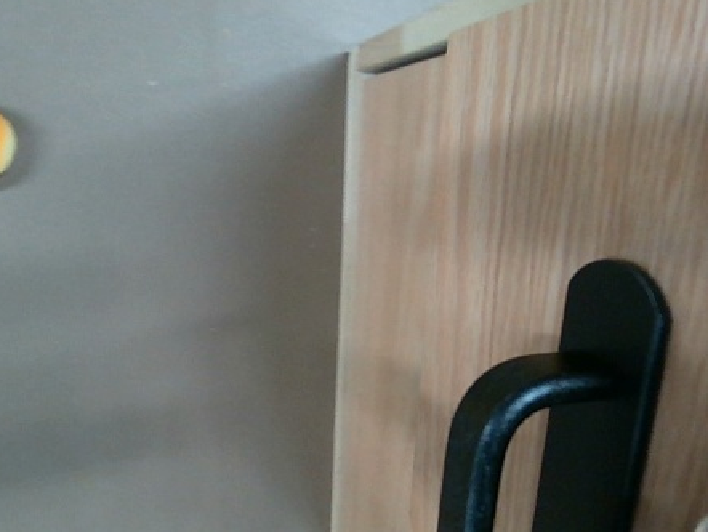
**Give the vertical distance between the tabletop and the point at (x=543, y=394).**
26.0 cm

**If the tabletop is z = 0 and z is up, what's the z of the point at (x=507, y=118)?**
19.1 cm

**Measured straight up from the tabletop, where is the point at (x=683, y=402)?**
27.1 cm

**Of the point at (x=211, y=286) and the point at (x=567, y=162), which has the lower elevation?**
The point at (x=211, y=286)

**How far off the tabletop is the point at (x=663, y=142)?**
25.3 cm

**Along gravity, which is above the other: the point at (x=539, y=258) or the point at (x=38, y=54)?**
The point at (x=539, y=258)

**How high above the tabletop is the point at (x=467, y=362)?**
18.8 cm

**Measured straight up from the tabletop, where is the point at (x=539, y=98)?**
20.6 cm

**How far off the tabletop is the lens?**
36.4 cm

